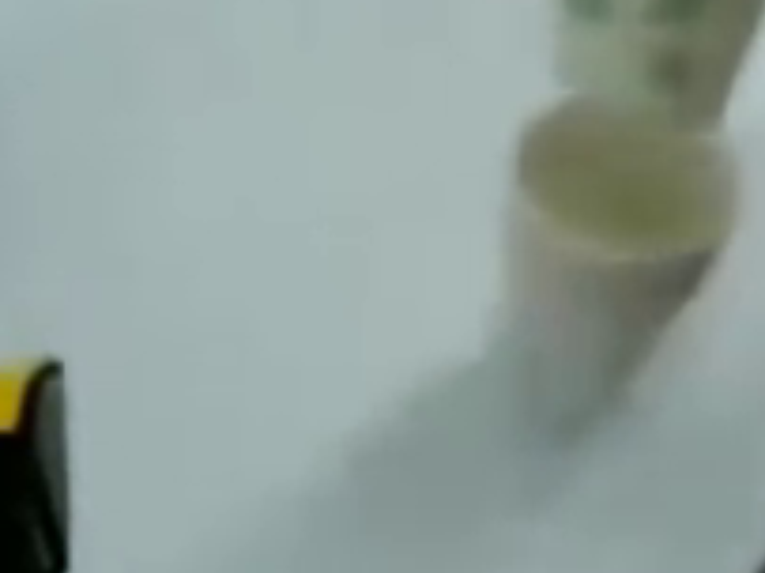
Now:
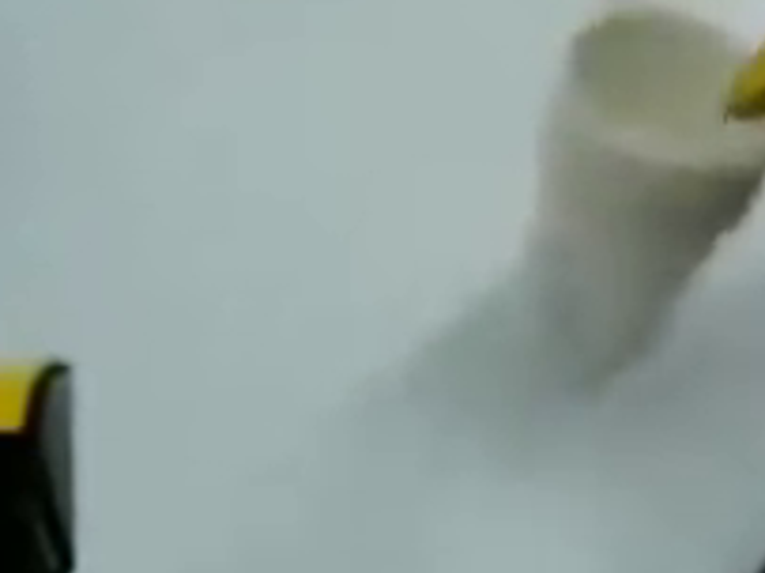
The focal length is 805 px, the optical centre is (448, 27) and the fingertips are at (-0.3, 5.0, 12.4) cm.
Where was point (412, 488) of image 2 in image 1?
[398, 540]
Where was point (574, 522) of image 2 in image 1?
[557, 565]
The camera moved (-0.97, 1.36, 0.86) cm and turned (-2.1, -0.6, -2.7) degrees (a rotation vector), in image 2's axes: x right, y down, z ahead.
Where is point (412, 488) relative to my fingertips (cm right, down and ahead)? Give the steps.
Same point in image 1: (398, 540)
Lens distortion: too large to triangulate
Depth ≈ 22.8 cm
Right of the camera ≈ -1.2 cm
Down from the camera ≈ 14.8 cm
Offset = (right, down, depth) - fingertips = (-1.2, 14.8, 22.8) - (-0.3, 5.0, 12.4) = (-0.9, 9.8, 10.4) cm
If I closed now, would that point be between the fingertips? no
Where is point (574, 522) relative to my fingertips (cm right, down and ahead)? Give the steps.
Same point in image 1: (557, 565)
Lens distortion: too large to triangulate
Depth ≈ 22.2 cm
Right of the camera ≈ 4.1 cm
Down from the camera ≈ 16.0 cm
Offset = (right, down, depth) - fingertips = (4.1, 16.0, 22.2) - (-0.3, 5.0, 12.4) = (4.4, 11.0, 9.8) cm
If I closed now, would that point be between the fingertips? no
